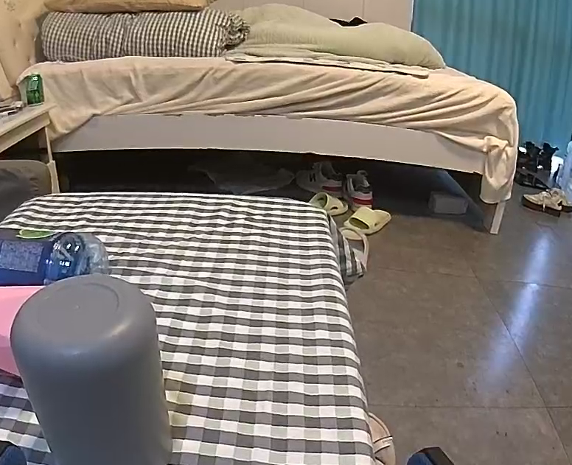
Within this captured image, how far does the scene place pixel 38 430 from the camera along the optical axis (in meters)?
0.228

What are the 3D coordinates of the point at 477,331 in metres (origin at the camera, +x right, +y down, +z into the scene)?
(0.563, 0.262, 1.220)

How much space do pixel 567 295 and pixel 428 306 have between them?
0.663m

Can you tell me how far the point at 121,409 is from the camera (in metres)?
0.178

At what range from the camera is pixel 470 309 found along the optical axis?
4.331 feet

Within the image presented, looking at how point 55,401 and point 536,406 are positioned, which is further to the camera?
point 536,406

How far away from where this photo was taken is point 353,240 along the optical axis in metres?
1.598

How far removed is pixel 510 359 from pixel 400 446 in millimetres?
486

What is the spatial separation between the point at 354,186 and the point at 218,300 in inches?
61.70

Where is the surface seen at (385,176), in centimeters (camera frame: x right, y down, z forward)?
(47.7, -27.5, 213.2)

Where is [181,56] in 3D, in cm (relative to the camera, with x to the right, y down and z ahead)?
(-38.4, -71.2, 168.2)

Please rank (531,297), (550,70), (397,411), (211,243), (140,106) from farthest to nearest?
(550,70) → (140,106) → (531,297) → (397,411) → (211,243)

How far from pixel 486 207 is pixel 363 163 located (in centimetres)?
59.0

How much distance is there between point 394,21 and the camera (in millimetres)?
2925

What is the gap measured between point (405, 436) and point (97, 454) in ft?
2.718

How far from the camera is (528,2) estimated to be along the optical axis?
281.4 centimetres

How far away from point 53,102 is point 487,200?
1737 mm

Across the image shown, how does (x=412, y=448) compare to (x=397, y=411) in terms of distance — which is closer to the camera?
(x=412, y=448)

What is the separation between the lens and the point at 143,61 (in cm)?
161.9

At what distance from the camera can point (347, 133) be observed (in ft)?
5.447

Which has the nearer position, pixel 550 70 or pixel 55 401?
pixel 55 401

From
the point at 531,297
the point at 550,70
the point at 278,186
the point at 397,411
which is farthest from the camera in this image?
the point at 550,70

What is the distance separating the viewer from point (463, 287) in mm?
1435
